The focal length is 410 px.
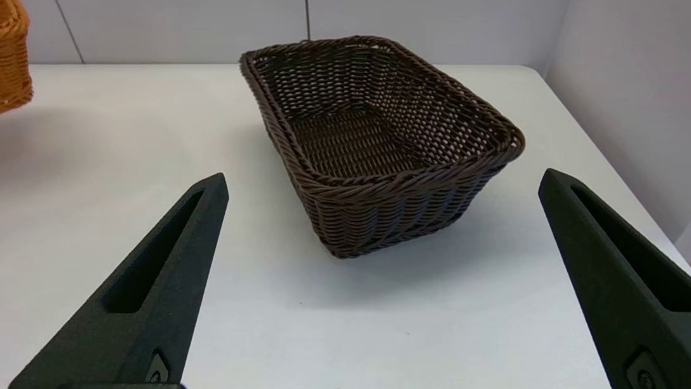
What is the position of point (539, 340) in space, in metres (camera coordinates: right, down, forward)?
(0.135, 0.102, 0.282)

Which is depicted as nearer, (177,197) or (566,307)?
(566,307)

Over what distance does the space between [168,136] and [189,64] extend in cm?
25.6

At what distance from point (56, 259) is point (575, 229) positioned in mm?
404

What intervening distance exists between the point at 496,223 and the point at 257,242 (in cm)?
22.0

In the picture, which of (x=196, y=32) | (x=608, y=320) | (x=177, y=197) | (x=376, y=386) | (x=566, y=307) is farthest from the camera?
(x=196, y=32)

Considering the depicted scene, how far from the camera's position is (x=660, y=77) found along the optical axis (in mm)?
440

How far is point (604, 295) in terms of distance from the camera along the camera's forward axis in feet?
0.296

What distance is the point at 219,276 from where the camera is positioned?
1.101 ft

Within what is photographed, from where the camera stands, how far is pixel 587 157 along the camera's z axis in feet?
1.516

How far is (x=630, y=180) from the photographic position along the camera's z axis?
1.573 ft

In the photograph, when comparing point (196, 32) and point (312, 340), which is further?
point (196, 32)

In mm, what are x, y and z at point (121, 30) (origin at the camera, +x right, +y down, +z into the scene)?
(-374, -273, 684)

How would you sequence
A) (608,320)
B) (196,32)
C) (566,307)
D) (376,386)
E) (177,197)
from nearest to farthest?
(608,320), (376,386), (566,307), (177,197), (196,32)

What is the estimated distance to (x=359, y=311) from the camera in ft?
1.001

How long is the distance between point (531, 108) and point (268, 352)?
47.8 centimetres

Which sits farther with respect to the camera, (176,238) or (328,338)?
(328,338)

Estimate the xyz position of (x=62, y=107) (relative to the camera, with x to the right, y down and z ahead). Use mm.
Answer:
(-416, -127, 600)

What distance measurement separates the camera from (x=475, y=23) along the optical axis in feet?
2.125

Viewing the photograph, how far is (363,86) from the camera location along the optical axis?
1.758 ft

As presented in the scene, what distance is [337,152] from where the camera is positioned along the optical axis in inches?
18.55

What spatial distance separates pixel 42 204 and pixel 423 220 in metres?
0.383

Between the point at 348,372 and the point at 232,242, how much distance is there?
0.162 m
